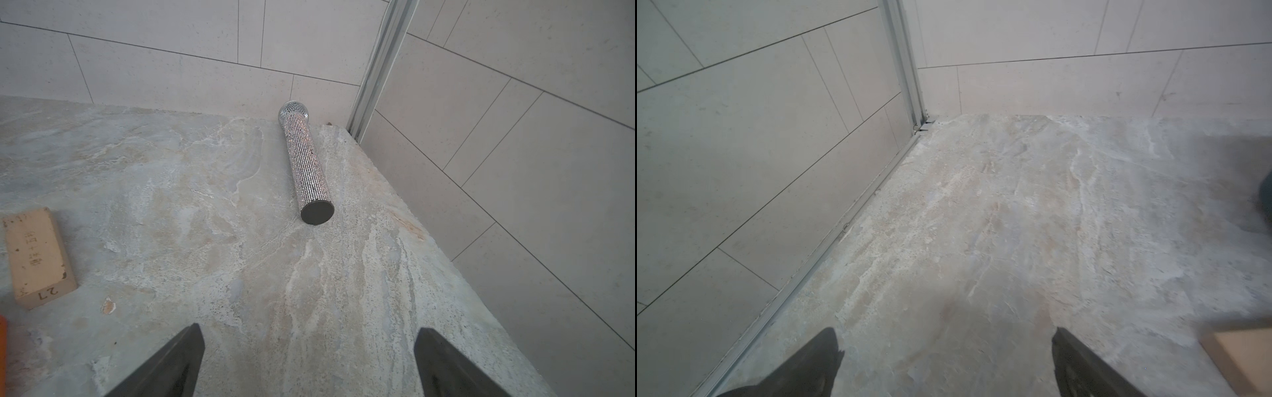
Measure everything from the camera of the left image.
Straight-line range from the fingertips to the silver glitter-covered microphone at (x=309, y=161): 0.207 metres.
